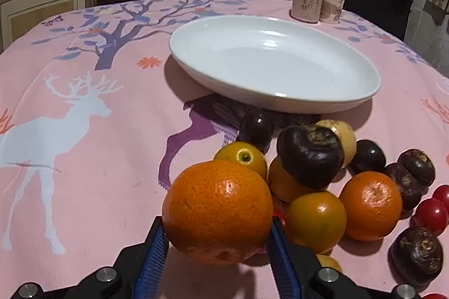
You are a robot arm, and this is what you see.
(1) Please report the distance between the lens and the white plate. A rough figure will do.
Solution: 13 in
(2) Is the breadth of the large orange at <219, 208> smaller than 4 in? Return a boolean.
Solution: true
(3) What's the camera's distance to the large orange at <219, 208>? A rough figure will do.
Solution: 4 in
